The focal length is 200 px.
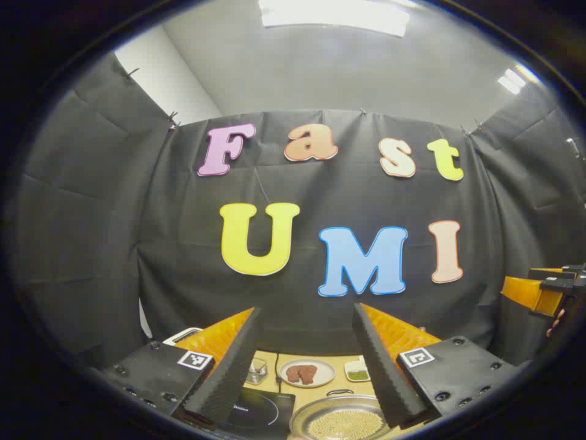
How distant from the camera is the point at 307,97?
204.5 centimetres

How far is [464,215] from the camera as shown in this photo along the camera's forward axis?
2.325 ft

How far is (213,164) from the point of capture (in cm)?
91.6

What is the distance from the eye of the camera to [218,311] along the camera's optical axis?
30.15 inches

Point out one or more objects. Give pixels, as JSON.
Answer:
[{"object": "induction cooktop", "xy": [257, 412]}, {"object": "glass", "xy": [256, 370]}, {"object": "pot", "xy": [340, 421]}]

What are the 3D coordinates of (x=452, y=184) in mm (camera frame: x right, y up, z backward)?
(821, 212, -745)

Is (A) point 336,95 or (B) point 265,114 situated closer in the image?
(B) point 265,114

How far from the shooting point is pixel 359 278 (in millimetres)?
736

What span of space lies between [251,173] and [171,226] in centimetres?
50.0

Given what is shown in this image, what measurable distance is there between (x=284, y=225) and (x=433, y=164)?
2.734ft

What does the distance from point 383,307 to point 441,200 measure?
0.636 meters

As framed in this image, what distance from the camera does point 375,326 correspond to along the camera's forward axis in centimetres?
10.3

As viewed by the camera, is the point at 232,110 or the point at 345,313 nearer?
the point at 345,313

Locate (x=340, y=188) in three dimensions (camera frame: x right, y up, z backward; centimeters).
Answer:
(19.9, 15.1, -79.6)

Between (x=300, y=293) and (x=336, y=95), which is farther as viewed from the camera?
(x=336, y=95)

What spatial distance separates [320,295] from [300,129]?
2.997ft

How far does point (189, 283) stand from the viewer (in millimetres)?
783

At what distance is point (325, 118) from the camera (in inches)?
37.00
